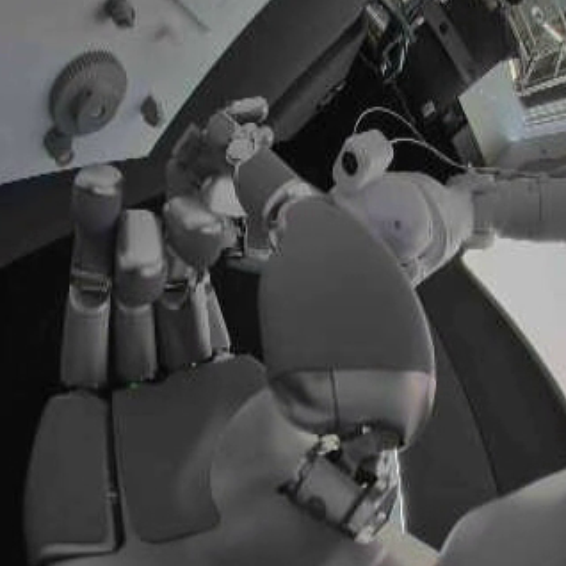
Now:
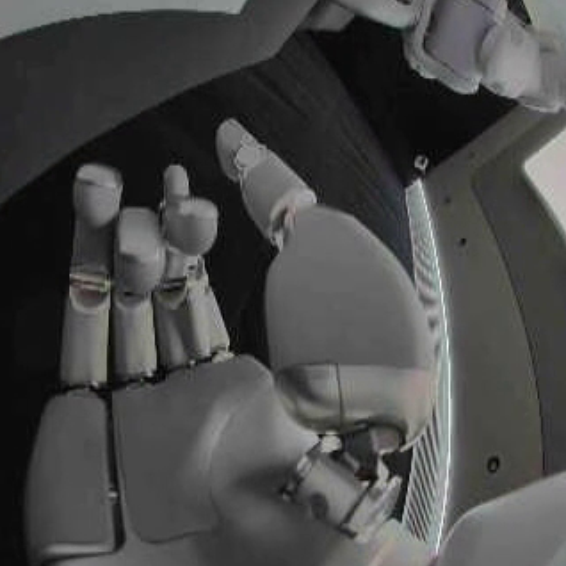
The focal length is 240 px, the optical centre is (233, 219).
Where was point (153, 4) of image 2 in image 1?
[29, 172]
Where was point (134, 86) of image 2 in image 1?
[29, 229]
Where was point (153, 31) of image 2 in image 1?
[41, 187]
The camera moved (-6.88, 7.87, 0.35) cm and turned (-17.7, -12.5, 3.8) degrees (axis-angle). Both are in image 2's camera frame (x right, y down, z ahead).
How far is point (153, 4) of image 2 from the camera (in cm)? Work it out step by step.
Match in image 1: (29, 172)
Lens distortion: too large to triangulate
Estimated depth ≈ 17.4 cm
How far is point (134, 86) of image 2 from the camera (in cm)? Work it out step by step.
Match in image 1: (29, 229)
Lens distortion: too large to triangulate
Estimated depth ≈ 26.4 cm
